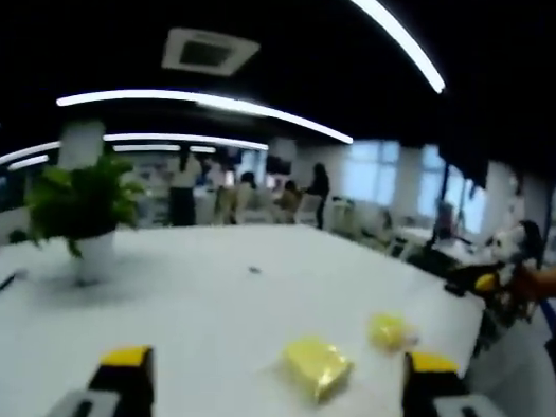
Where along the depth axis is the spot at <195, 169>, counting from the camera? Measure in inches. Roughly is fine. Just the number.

107

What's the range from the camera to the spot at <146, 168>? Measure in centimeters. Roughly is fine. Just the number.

469

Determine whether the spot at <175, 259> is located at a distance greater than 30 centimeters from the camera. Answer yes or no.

yes

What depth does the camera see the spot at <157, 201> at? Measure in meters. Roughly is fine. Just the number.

2.80

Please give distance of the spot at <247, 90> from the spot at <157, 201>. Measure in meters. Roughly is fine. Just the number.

2.62

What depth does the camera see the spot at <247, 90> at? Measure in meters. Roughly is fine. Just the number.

3.82

